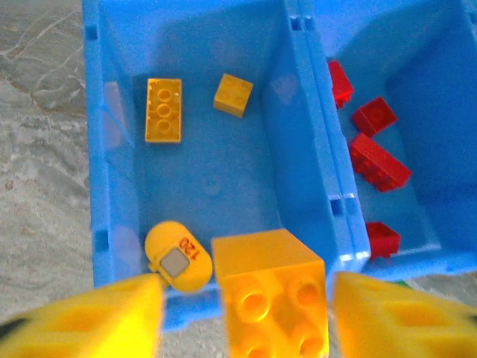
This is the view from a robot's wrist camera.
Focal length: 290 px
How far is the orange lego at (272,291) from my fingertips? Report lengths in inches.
0.4 inches.
